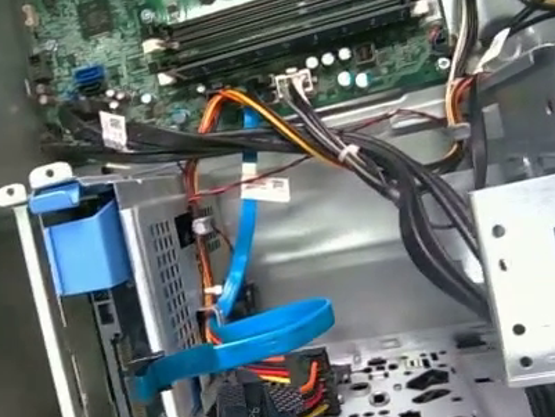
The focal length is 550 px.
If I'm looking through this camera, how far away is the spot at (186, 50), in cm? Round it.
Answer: Around 32 cm
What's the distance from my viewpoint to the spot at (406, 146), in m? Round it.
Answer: Around 0.33 m
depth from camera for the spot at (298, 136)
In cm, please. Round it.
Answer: Around 26 cm
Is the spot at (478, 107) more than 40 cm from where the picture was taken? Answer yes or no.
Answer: No
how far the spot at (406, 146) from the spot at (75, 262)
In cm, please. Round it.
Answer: Around 21 cm
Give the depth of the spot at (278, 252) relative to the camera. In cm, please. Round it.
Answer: Around 35 cm
